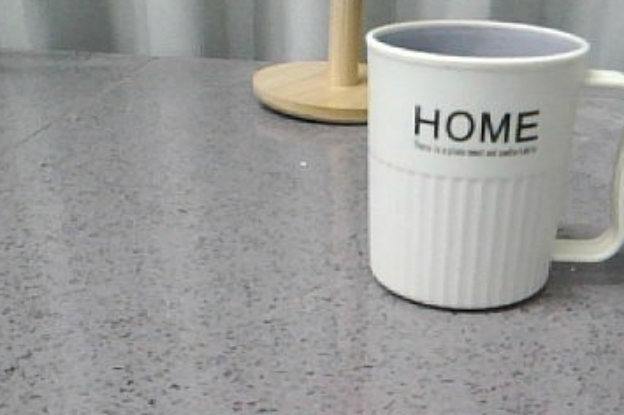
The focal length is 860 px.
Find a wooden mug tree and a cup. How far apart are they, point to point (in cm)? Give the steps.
Wooden mug tree: at (326, 92), depth: about 59.5 cm
Cup: at (470, 99), depth: about 29.8 cm
Gap across the image: about 10.9 cm
Depth gap = 59.5 - 29.8 = 29.7 cm
Straight-line distance = sqrt(gap across the image^2 + depth gap^2) = sqrt(10.9^2 + 29.7^2) = 31.6 cm
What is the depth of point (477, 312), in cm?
34.1
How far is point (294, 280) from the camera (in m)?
0.36
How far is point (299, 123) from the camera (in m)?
0.57
